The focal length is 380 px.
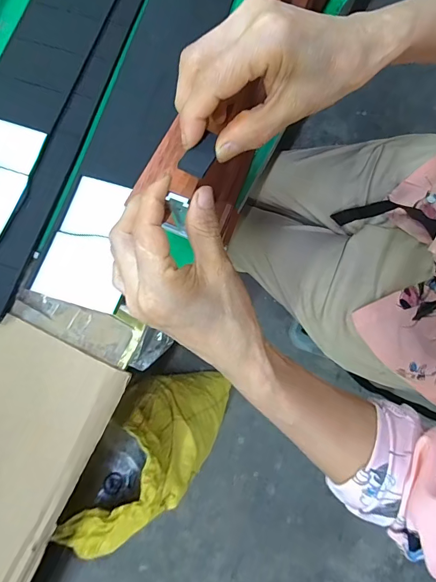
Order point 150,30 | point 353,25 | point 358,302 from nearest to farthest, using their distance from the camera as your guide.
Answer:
point 353,25, point 150,30, point 358,302

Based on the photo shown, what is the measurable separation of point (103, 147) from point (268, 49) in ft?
0.968

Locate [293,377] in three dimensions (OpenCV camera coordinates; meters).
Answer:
(0.052, 0.051, 0.269)

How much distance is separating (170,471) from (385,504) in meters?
0.621

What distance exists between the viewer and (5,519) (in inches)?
16.29

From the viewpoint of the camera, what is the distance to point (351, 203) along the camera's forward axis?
0.535 meters

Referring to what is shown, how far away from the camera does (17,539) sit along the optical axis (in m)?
0.410

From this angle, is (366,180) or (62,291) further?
(366,180)

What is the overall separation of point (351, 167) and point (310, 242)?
12.9cm

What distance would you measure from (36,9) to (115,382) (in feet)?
1.404

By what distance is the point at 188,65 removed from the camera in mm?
181

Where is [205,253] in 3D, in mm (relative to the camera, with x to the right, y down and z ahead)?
(-6, -26, 224)

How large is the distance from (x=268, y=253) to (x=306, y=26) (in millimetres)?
419

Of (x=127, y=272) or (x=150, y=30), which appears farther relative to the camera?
(x=150, y=30)

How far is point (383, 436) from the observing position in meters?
0.294

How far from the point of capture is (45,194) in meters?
0.417

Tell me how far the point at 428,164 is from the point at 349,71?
323 millimetres

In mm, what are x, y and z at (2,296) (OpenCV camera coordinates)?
(-208, -5, 411)

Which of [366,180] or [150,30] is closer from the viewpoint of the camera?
[150,30]

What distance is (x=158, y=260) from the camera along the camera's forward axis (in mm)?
208

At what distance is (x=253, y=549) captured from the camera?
1.079 meters

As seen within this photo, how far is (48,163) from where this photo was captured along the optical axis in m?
0.414

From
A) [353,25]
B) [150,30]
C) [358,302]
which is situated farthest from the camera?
[358,302]
